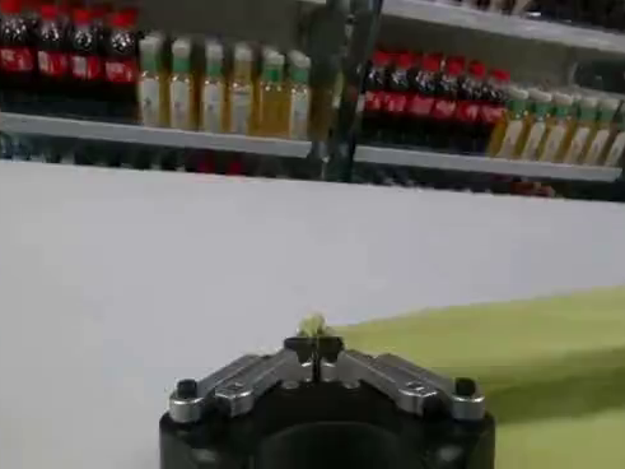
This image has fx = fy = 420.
Tell me how far it is between the surface at (295, 307) and the surface at (50, 256).
A) 14.5 centimeters
B) 20.5 centimeters
C) 10.2 centimeters
B)
Is the surface at (50, 256) more remote from the camera than the surface at (588, 35)?
A) No
B) Yes
A)
Is the surface at (495, 49) out past 200 centimeters from the camera?
A) Yes
B) No
B)
Find the real distance, not the image one, between the surface at (488, 252) and the surface at (23, 385).
A) 44.4 centimeters
B) 85.9 centimeters
C) 23.0 centimeters
A)
How far from the camera would you say the surface at (488, 252) is?
A) 13.8 centimeters
B) 89.4 centimeters
C) 48.0 centimeters
D) 25.8 centimeters
C)
please estimate depth for the surface at (295, 307)
A) 17.5 centimeters
B) 32.5 centimeters
B)
